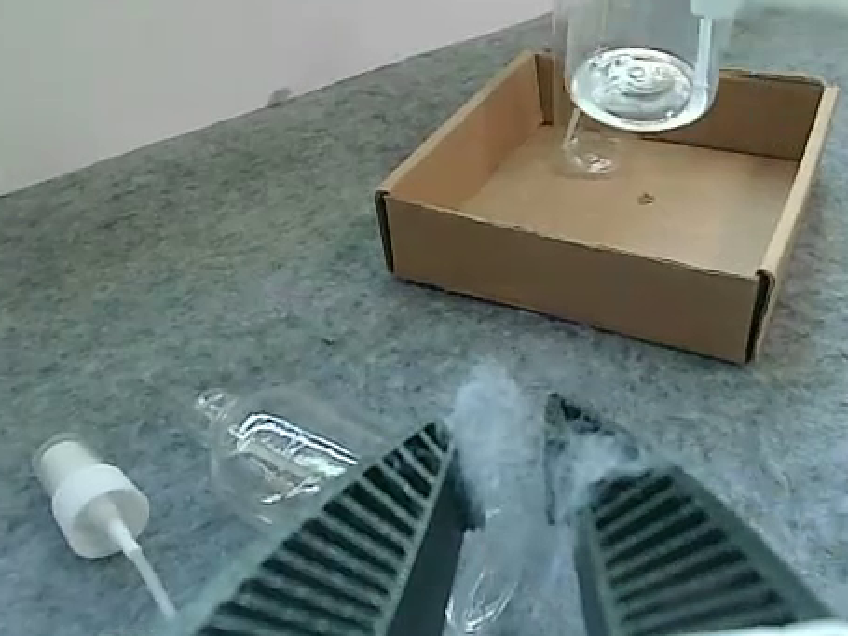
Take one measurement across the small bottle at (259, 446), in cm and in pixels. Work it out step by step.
Physical size ~ 4.4 cm
Edges: (213, 482), (321, 400)
Apparent size = sqrt((321 - 213)**2 + (482 - 400)**2) = 136 px
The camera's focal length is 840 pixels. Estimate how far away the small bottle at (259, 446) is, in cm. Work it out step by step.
Distance from the camera = focal length * physical size / apparent size = 840 * 4.4 / 136 = 27.2 cm
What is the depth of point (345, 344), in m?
0.32
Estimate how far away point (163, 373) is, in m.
0.31
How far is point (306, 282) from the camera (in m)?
0.35
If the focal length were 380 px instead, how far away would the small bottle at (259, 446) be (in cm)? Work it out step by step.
Distance from the camera = focal length * physical size / apparent size = 380 * 4.4 / 136 = 12.3 cm
